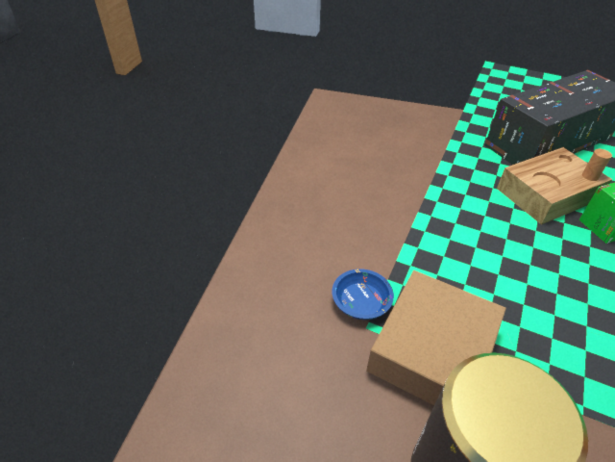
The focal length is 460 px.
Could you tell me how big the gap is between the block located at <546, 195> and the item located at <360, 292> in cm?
20

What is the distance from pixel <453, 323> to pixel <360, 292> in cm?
9

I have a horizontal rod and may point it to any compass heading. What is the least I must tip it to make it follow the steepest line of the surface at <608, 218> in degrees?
90

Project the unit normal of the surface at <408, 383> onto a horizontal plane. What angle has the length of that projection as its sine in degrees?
90

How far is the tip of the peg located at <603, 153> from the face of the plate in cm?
3

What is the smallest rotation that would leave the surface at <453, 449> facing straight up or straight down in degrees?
90

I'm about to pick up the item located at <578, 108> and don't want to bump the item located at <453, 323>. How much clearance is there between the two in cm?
25

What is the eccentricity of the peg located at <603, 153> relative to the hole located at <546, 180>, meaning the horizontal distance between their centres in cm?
5

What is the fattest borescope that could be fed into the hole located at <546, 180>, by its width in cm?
3

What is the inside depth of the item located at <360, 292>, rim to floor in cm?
1

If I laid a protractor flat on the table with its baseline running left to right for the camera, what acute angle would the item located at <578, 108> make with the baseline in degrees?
30

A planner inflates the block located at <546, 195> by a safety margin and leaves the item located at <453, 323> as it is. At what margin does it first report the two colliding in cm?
16

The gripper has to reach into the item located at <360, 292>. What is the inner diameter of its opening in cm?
5

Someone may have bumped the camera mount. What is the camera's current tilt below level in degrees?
45

